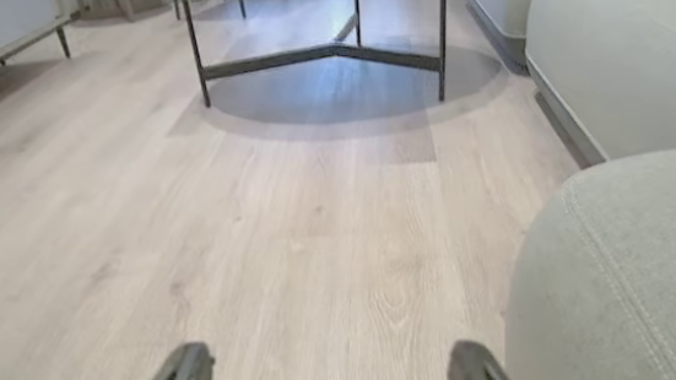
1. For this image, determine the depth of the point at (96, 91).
~2.21 meters.
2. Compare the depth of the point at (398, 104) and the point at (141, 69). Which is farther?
The point at (141, 69).
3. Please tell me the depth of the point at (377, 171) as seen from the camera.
~1.37 meters.
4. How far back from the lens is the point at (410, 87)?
~1.87 meters.
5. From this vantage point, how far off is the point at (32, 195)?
~1.47 meters.
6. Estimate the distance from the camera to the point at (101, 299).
~1.03 meters.
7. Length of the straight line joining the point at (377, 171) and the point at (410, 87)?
~0.58 meters.
